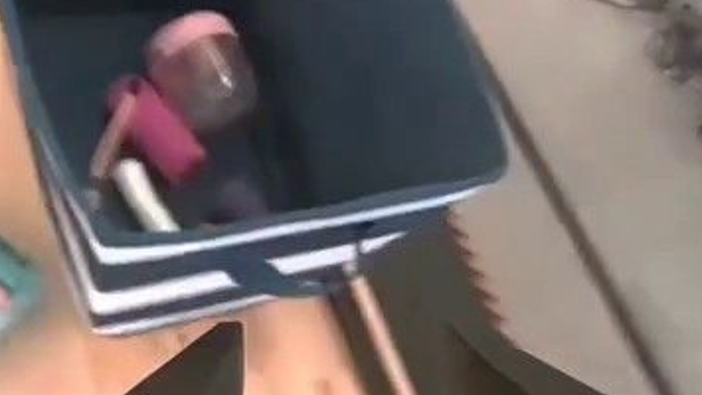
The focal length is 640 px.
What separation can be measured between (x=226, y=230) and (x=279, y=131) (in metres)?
0.316

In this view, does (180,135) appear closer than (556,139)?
Yes

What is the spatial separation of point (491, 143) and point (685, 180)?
2449mm

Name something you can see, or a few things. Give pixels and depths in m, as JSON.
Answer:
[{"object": "bin", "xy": [242, 74], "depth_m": 0.597}, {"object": "magenta roll", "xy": [157, 129], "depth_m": 0.566}, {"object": "pink tub", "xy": [196, 64], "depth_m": 0.580}]

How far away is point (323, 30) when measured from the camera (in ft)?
1.822

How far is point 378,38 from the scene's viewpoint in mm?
504

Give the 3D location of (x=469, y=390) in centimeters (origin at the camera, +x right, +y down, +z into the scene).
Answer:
(1.7, 2.8, 9.3)

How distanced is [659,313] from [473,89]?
202.0cm

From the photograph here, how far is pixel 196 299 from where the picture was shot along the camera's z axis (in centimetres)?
43.6

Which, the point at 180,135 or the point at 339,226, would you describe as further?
the point at 180,135

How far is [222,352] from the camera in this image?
0.285ft

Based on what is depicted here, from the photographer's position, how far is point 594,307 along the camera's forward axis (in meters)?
2.084

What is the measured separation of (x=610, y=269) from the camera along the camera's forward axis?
2.175m

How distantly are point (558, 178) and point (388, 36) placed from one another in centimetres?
190.6

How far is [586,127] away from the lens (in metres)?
2.471

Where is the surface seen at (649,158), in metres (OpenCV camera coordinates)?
(1.107, -0.140, 2.537)

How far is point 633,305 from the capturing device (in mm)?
2141

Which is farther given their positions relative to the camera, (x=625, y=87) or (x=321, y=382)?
(x=625, y=87)
